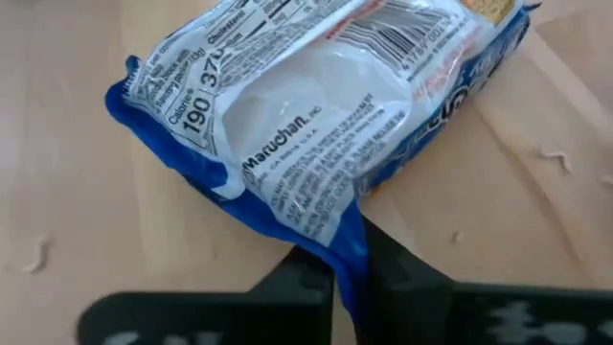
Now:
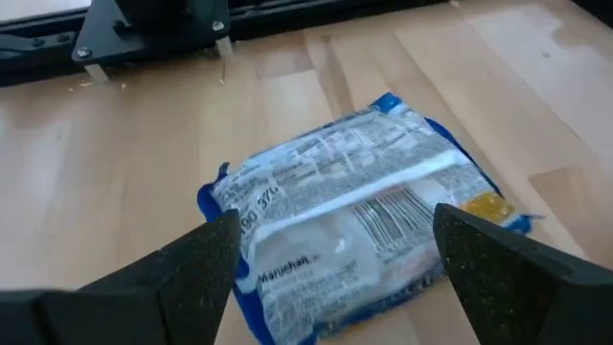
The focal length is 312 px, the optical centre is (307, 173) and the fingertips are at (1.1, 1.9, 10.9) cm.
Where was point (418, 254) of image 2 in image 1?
[441, 60]
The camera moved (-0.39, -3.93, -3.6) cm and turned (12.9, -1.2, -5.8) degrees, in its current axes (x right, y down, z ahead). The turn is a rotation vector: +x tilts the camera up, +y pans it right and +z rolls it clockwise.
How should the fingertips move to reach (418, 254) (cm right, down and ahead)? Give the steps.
In image 1: (441, 60)
Lens distortion: small
Corrected for the turn = (441, 60) rotated by (-12.9, 1.2, 5.8) degrees = (449, 147)
Disparity in y = 147 - 254 = -107 px
Pixels from centre = 147 - 173 = -26 px
Depth = (focal length * move down - pixels from centre * move ahead) / disparity = (312 * (-3.93) - (-26) * (-3.6)) / (-107) = (-1226.16 - 93.6) / (-107) = -1319.76 / (-107) = 12.3 cm
Right of the camera = (x - centre x) * depth / focal length = (418 - 307) * 12.3 / 312 = 4.4 cm
Down from the camera = (y - centre y) * depth / focal length = (254 - 173) * 12.3 / 312 = 3.2 cm
From the fingertips = (right, down, depth) - fingertips = (4.4, 3.2, 12.3) - (1.1, 1.9, 10.9) = (3.3, 1.3, 1.4) cm
Between the fingers? maybe
